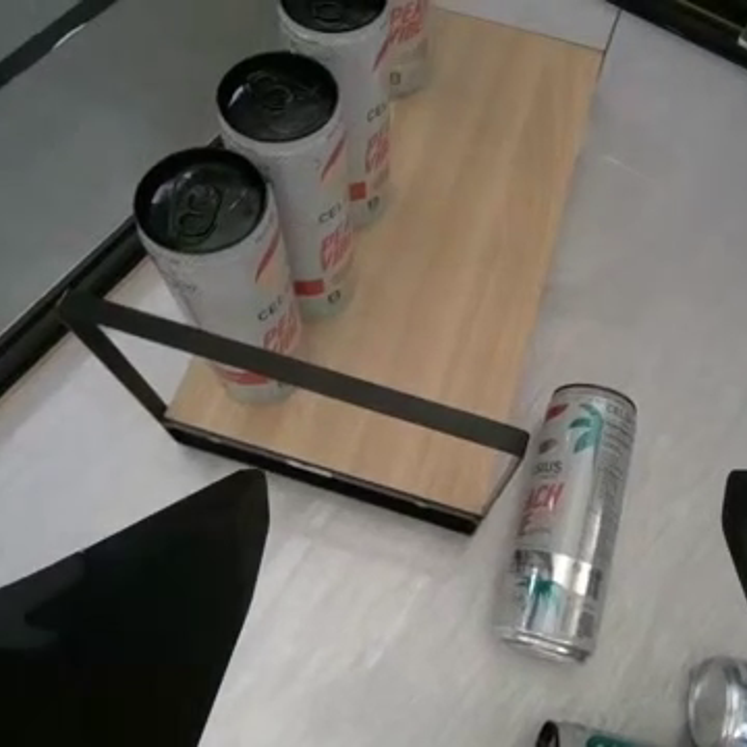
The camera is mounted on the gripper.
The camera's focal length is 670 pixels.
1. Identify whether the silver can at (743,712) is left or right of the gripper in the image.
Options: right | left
right
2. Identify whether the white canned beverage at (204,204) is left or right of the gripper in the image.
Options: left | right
left
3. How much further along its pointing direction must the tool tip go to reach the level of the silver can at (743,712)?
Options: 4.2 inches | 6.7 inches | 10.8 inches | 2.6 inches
6.7 inches
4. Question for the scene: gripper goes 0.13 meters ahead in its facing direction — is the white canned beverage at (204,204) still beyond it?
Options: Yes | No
Yes
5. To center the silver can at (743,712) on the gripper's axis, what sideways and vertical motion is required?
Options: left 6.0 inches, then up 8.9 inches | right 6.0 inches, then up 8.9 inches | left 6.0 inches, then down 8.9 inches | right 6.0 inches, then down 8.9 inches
right 6.0 inches, then down 8.9 inches
